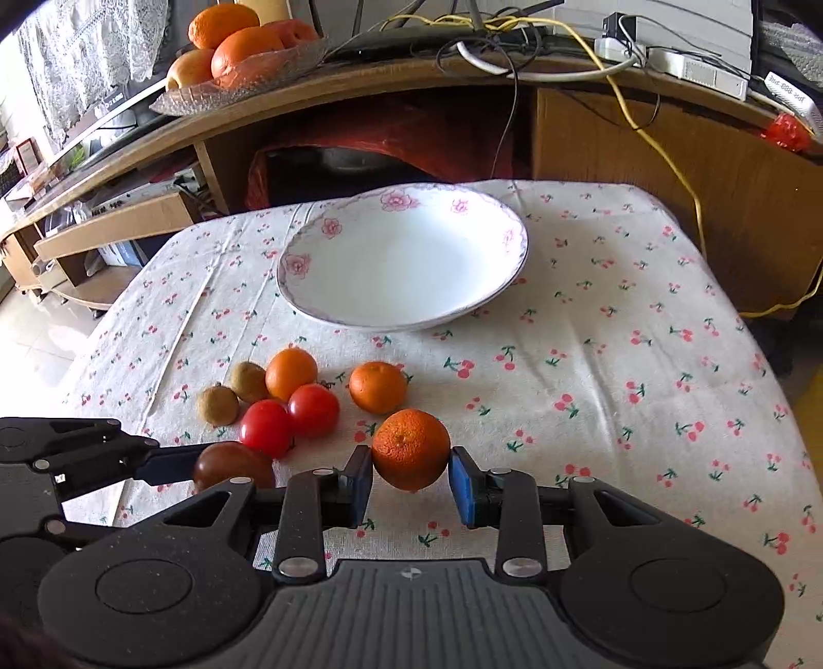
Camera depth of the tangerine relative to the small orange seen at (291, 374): closer.
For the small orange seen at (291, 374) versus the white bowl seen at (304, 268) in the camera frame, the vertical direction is down.
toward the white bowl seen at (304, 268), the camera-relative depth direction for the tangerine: farther
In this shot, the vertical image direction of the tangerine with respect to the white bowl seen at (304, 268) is down.
